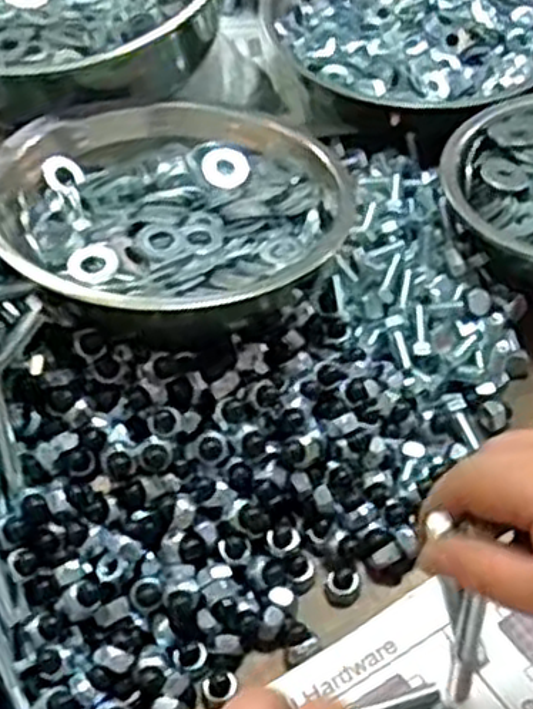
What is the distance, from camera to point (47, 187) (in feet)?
1.746

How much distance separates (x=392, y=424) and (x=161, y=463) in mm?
126

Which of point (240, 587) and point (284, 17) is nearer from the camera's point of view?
point (240, 587)

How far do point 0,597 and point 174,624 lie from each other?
0.261 ft

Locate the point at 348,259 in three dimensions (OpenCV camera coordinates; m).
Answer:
(0.049, -0.055, 0.564)

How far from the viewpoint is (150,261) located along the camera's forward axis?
47.0cm

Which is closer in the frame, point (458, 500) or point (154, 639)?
point (458, 500)

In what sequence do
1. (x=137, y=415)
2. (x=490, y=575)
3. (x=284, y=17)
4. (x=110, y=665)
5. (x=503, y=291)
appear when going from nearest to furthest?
(x=490, y=575) < (x=110, y=665) < (x=137, y=415) < (x=503, y=291) < (x=284, y=17)

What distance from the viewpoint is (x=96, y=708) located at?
1.331 ft

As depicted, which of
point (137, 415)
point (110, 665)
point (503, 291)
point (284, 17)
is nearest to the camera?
point (110, 665)

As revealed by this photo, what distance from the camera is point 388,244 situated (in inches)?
22.58

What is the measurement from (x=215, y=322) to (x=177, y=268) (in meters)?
0.040

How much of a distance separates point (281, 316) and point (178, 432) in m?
0.091

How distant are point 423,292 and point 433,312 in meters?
0.014

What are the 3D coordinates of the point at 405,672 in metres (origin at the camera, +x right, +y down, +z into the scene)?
(0.063, 0.145, 0.409)

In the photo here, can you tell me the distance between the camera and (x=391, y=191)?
60.9 centimetres

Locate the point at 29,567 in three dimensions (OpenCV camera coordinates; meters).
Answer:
(-0.110, 0.099, 0.434)

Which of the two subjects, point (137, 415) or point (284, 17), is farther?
point (284, 17)

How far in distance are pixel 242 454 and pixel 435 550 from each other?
0.566 ft

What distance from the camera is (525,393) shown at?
1.773 feet

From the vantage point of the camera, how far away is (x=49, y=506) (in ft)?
1.439

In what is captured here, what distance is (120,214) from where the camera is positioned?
49.4 centimetres

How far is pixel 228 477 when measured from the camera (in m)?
0.460
